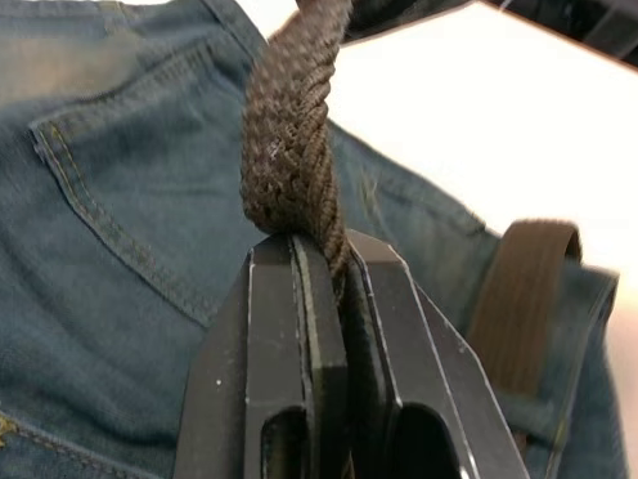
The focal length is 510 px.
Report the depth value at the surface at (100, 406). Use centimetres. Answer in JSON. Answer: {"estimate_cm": 16.0}
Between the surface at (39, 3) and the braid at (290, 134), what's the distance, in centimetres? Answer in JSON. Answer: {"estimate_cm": 32.4}
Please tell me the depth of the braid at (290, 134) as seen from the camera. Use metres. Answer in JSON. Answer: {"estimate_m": 0.078}
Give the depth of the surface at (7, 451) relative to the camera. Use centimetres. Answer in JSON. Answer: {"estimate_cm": 14.4}
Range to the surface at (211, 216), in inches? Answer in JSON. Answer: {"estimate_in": 8.9}
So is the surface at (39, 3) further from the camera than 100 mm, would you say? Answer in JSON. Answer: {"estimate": true}
